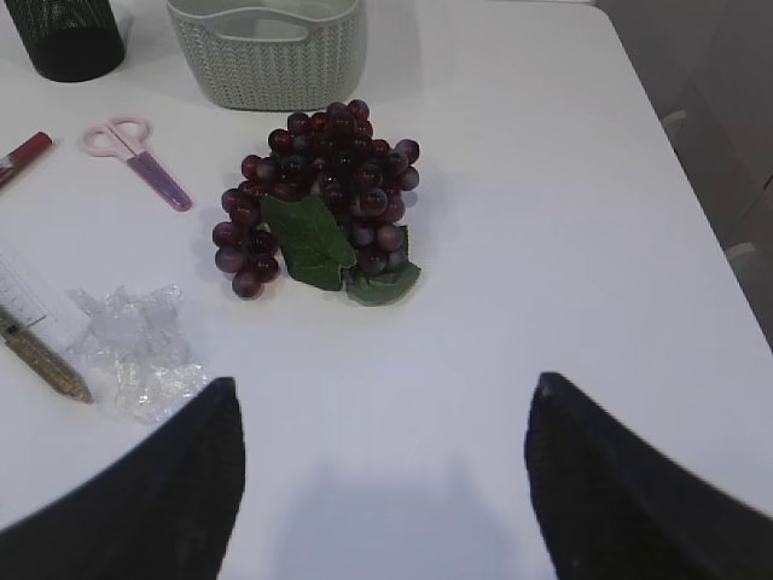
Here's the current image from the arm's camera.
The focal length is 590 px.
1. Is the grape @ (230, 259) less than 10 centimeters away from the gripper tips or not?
nope
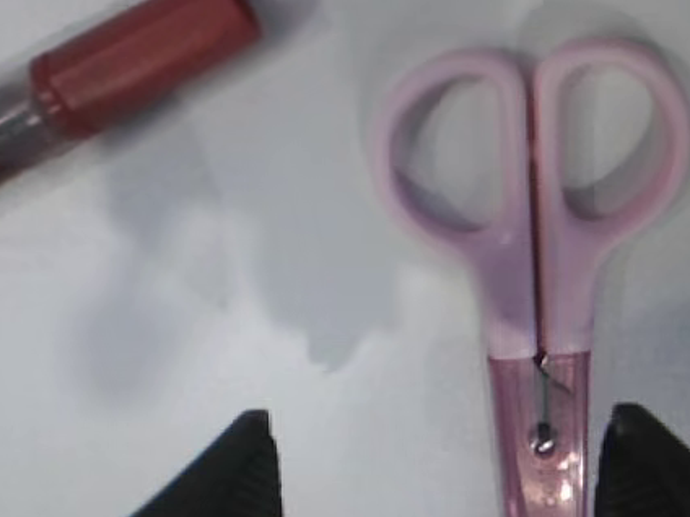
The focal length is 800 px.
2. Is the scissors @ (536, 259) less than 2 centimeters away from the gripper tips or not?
nope
